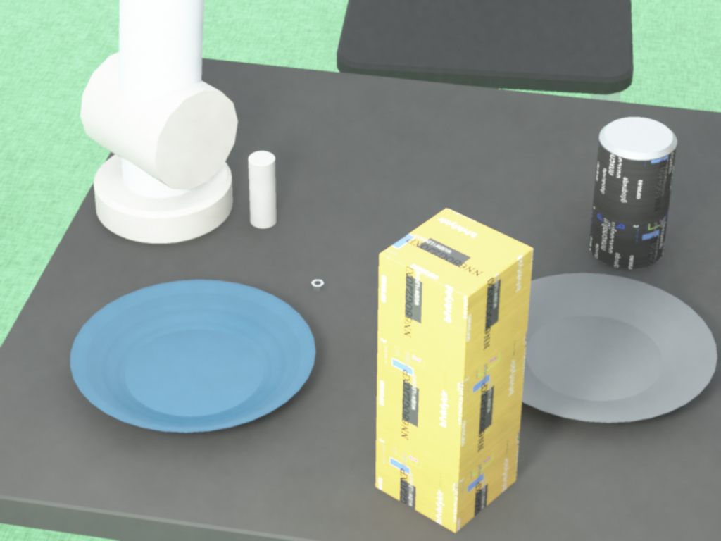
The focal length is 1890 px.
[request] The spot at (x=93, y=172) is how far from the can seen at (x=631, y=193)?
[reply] about 1.91 m
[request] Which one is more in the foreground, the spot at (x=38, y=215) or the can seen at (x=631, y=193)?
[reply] the can seen at (x=631, y=193)
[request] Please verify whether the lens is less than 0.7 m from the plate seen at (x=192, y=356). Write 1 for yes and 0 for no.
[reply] 0
